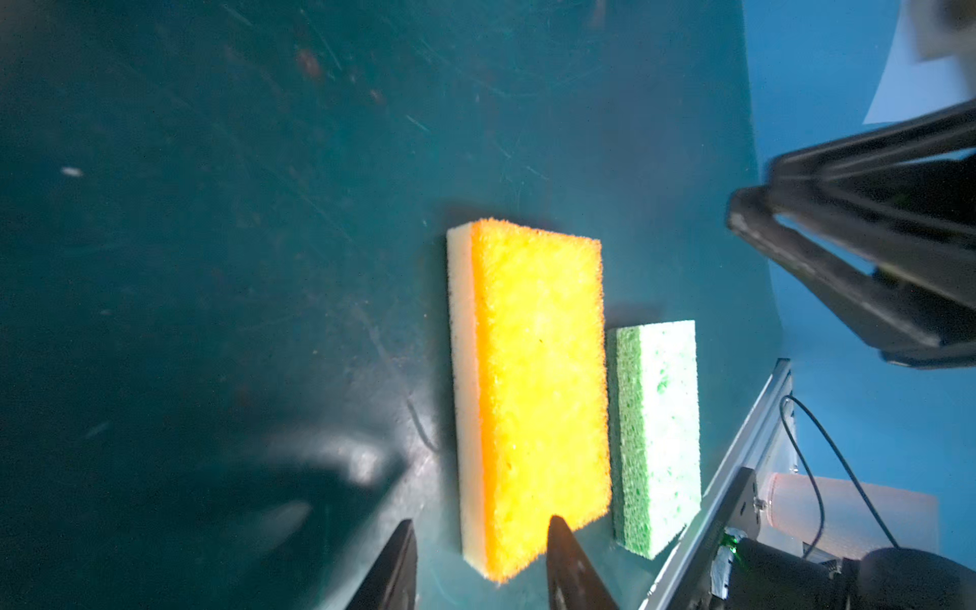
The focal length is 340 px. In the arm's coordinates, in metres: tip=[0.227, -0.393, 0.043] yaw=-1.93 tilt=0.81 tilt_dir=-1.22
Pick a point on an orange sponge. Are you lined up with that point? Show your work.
Orange sponge: at (523, 276)
Where the gripper would land if it went straight down: (424, 492)
Offset right in the image ≈ 0.026 m
Offset up in the image ≈ 0.070 m
Image right, in the arm's axes = (cos(yaw), sin(yaw)) = (cos(-1.93), sin(-1.93)) = (-0.352, -0.936)
Image up, in the arm's axes = (-sin(yaw), cos(yaw)) = (0.936, -0.352)
Move = offset right × image right + offset up × image up = 0.026 × (-0.352, -0.936) + 0.070 × (0.936, -0.352) = (0.056, -0.049) m
Target = tip + move = (0.227, -0.393) + (0.056, -0.049) = (0.283, -0.442) m
Distance to move = √(0.056² + (-0.049)²) = 0.074 m
Lined up (within 0.02 m)? 0.074 ≥ 0.02, so no
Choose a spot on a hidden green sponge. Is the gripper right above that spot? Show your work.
Hidden green sponge: at (656, 458)
Where the gripper would land if it went straight down: (424, 492)
Offset right in the image ≈ 0.127 m
Offset up in the image ≈ -0.010 m, ignoring height (the point only appears above the landing spot because of the viewpoint)
Image right, in the arm's axes = (cos(yaw), sin(yaw)) = (cos(-1.93), sin(-1.93)) = (-0.352, -0.936)
Image up, in the arm's axes = (-sin(yaw), cos(yaw)) = (0.936, -0.352)
Move = offset right × image right + offset up × image up = 0.127 × (-0.352, -0.936) + (-0.010) × (0.936, -0.352) = (-0.054, -0.115) m
Target = tip + move = (0.227, -0.393) + (-0.054, -0.115) = (0.173, -0.508) m
Distance to move = √((-0.054)² + (-0.115)²) = 0.127 m
Lined up (within 0.02 m)? 0.127 ≥ 0.02, so no
